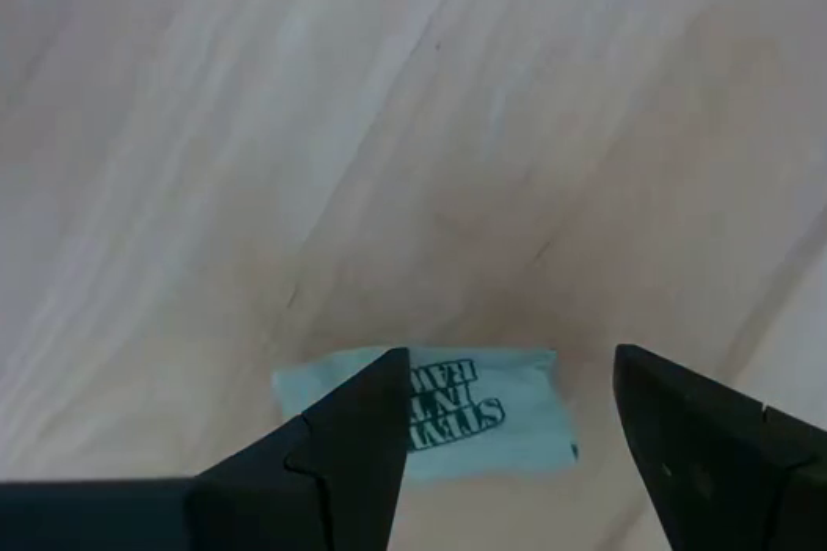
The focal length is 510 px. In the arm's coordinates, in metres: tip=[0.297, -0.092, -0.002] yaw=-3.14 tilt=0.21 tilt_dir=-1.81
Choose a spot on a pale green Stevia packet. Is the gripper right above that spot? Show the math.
Pale green Stevia packet: at (438, 413)
Where the gripper would land: (506, 354)
Gap right in the picture: about -0.016 m
Gap up in the picture: about -0.013 m
Picture right, in the arm's axes = (cos(yaw), sin(yaw)) = (cos(-3.14), sin(-3.14)) = (-1.000, -0.002)
Picture up, in the arm's axes = (-sin(yaw), cos(yaw)) = (0.002, -1.000)
Move = gap right * picture right + gap up * picture up = -0.016 * (-1.000, -0.002) + (-0.013) * (0.002, -1.000) = (0.016, 0.013) m
Goal = tip + move = (0.297, -0.092) + (0.016, 0.013) = (0.313, -0.079) m
Distance to move = sqrt(0.016^2 + 0.013^2) = 0.021 m
Lined up (within 0.02 m)? 0.021 >= 0.02, so no
